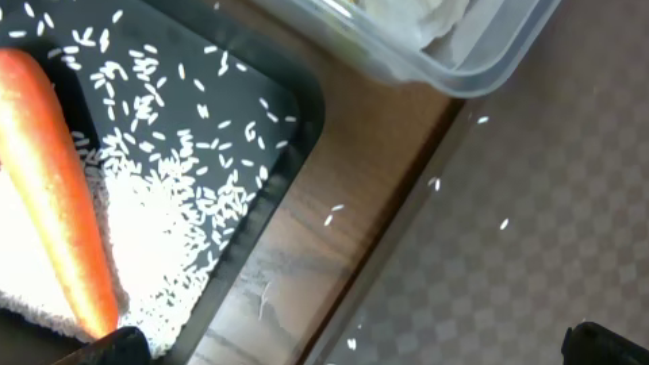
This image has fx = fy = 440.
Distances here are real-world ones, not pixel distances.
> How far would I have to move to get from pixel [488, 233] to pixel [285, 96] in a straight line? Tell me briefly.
approx 5.6 inches
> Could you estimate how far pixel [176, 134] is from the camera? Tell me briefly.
Depth: 9.1 inches.
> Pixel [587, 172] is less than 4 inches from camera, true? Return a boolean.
false
